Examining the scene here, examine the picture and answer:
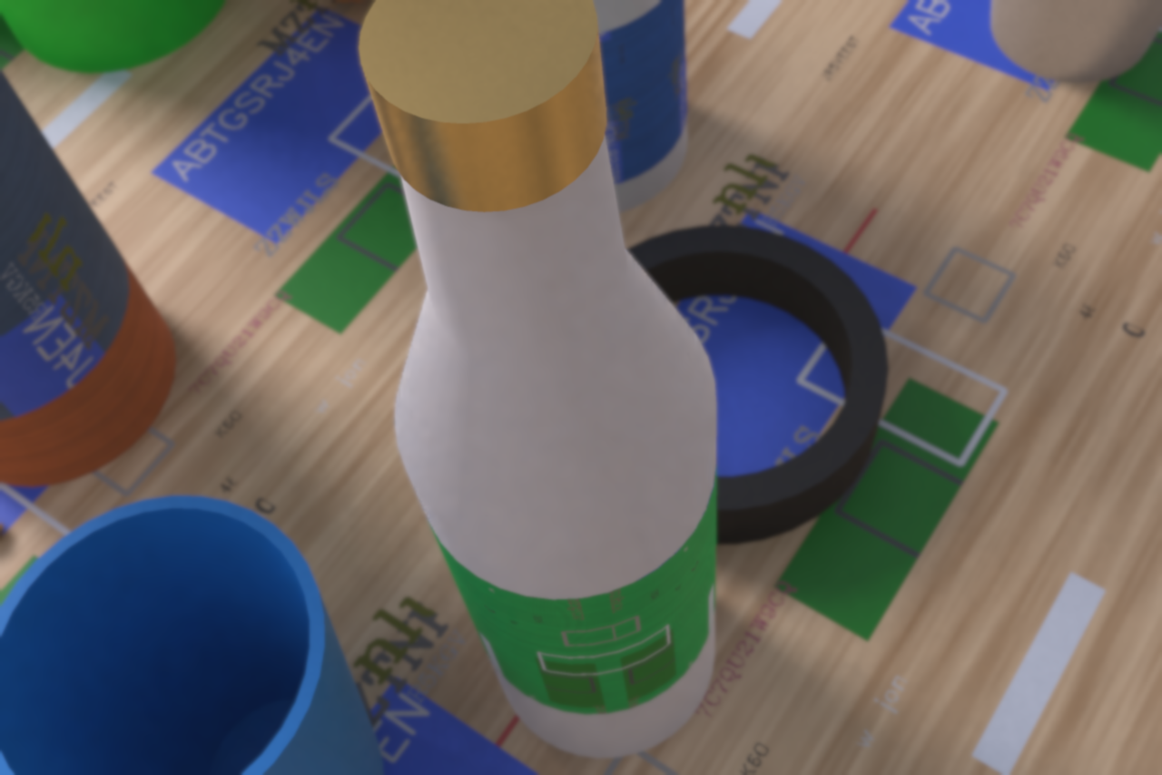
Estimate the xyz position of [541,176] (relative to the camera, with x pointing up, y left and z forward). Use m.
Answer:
(0.027, 0.005, 0.167)

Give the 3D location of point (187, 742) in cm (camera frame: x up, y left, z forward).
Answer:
(-9.2, 10.1, 33.8)

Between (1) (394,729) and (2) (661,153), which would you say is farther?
(2) (661,153)

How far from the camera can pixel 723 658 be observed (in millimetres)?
358

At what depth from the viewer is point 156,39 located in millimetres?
486

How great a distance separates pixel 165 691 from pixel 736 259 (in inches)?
7.99

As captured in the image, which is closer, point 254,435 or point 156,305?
point 254,435

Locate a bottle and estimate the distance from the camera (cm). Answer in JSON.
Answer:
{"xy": [547, 376], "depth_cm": 20.3}

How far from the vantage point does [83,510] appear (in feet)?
1.30

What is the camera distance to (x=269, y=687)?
35.1 centimetres

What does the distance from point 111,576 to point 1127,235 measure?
0.32 meters

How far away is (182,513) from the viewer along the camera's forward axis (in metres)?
0.28

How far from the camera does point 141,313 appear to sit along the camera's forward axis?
1.300ft

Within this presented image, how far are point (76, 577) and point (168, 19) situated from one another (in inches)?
10.67

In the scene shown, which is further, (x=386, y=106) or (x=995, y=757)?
(x=995, y=757)

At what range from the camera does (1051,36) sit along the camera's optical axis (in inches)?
17.02

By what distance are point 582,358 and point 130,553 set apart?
136mm

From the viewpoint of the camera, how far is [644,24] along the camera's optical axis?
37.3 cm
